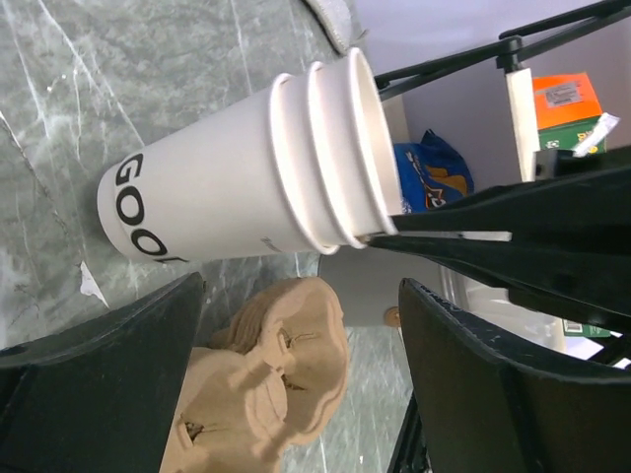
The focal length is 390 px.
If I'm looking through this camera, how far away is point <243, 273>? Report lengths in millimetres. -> ~330 millimetres
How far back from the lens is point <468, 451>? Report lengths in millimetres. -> ~82 millimetres
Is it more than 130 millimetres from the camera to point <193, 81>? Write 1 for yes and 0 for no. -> 1
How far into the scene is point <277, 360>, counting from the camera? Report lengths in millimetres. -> ~309 millimetres
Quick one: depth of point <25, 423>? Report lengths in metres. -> ~0.060 metres
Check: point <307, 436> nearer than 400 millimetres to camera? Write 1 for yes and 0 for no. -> 1
